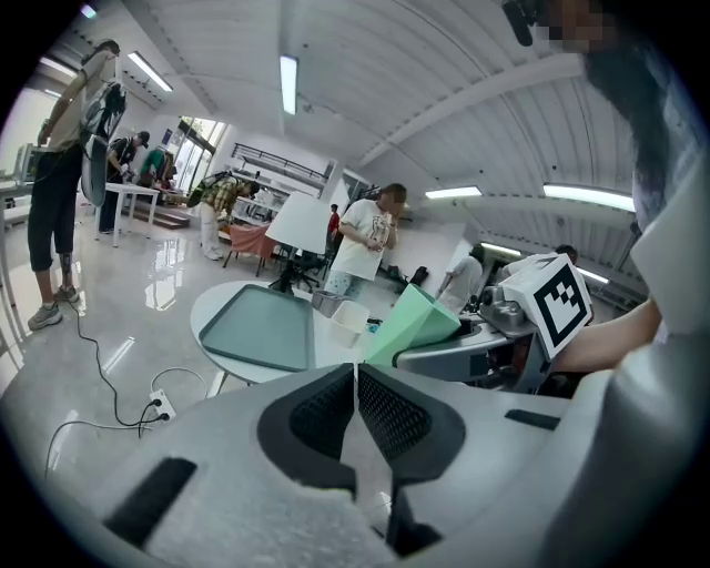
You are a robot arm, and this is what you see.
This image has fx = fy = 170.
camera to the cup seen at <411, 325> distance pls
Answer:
About 13.9 cm
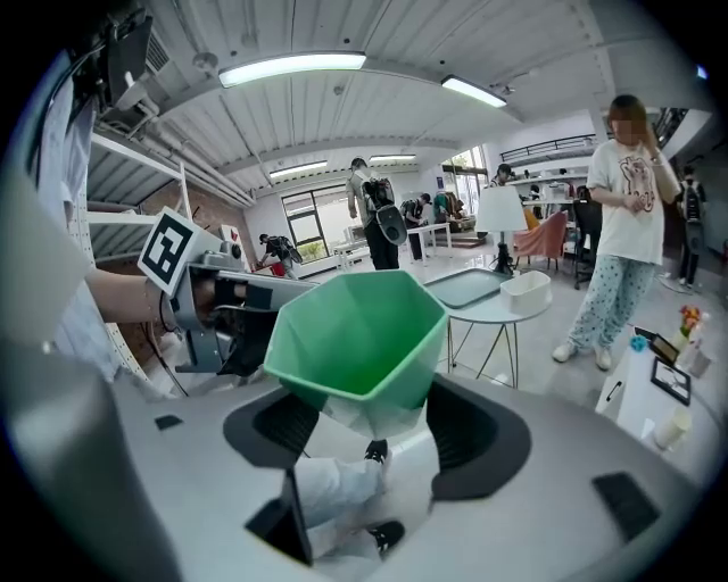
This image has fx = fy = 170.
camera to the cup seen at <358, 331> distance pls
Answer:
About 10.4 cm
